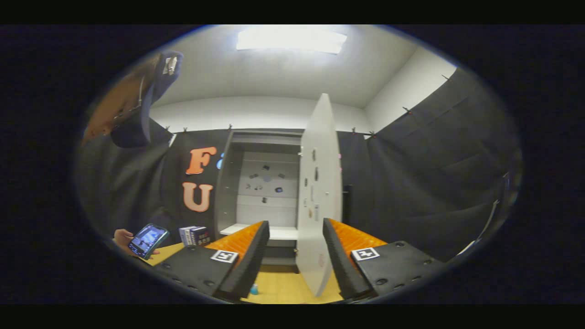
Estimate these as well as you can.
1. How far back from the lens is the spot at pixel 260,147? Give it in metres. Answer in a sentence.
It's about 0.808 meters away.
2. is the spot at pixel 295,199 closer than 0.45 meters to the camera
no
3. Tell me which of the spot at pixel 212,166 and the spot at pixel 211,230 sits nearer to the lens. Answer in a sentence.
I'd say the spot at pixel 211,230.
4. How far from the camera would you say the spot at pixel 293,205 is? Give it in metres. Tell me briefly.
0.908 meters.
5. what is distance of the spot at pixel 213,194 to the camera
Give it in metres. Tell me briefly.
Maybe 1.050 meters.
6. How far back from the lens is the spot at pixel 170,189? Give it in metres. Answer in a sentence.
I'd say 1.013 meters.
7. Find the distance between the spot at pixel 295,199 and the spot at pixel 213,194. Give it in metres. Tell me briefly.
Best guess: 0.668 meters.
